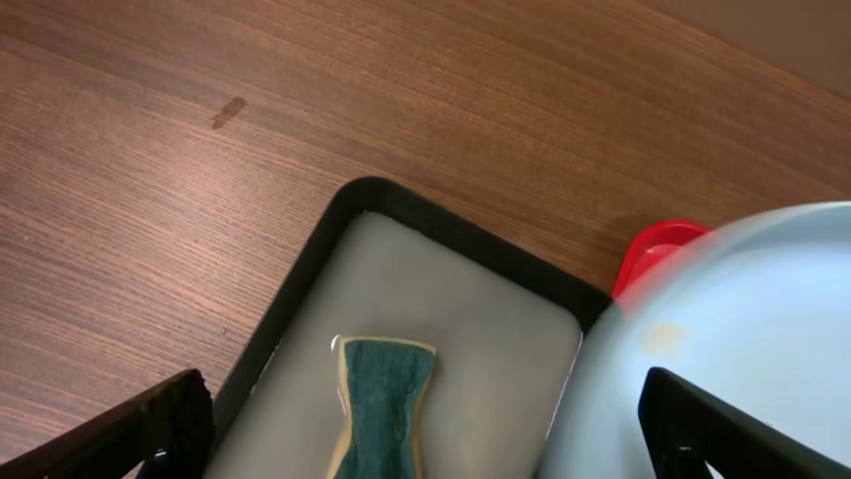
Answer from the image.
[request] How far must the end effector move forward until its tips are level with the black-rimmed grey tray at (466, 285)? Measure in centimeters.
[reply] 16.9
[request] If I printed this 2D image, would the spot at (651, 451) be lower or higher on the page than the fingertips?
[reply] lower
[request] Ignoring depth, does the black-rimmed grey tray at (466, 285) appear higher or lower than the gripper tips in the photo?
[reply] higher
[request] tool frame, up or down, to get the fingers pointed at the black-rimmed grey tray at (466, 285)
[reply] down
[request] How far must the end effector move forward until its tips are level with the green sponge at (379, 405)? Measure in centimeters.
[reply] 9.6
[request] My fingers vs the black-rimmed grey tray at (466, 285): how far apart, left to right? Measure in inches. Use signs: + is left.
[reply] -1.0
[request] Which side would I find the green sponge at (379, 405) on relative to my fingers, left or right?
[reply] left
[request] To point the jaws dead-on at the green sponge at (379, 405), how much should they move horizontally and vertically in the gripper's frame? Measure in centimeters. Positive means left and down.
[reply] [2.4, 10.7]
